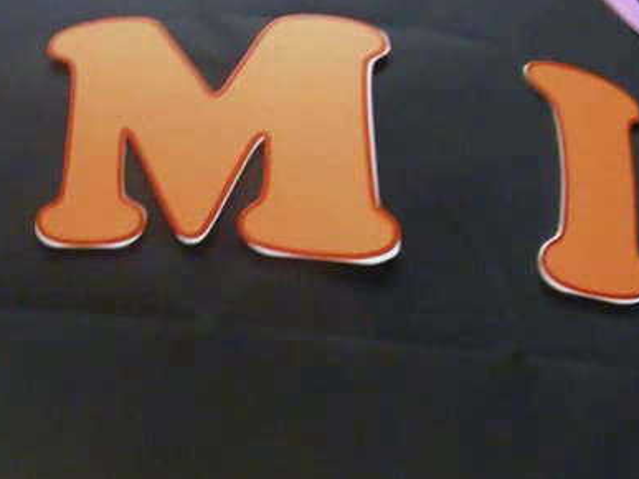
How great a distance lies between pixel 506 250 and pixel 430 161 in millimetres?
128

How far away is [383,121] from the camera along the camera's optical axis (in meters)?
0.557

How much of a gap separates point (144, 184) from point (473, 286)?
35.4 centimetres

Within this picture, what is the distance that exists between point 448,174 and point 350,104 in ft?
0.409

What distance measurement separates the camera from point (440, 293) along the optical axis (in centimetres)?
54.4

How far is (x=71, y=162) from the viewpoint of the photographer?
521mm

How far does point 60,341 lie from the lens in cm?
49.9

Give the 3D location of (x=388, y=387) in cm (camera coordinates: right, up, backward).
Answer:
(7.6, -16.3, -52.8)

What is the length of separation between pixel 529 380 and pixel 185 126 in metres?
0.468

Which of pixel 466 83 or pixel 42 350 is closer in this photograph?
pixel 42 350

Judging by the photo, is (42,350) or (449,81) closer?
(42,350)

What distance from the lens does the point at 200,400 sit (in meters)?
0.506

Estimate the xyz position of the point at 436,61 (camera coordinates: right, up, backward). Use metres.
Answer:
(0.151, 0.236, -0.572)

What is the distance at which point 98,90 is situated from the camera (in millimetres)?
531

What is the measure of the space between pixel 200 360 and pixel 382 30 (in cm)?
46.7

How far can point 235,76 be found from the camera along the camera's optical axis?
54.2 cm

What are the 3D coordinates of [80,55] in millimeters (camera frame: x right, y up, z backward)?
(-236, 253, -533)

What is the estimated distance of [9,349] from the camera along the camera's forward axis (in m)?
0.493

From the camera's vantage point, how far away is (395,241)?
1.779 feet

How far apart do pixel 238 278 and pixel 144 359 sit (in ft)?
0.443
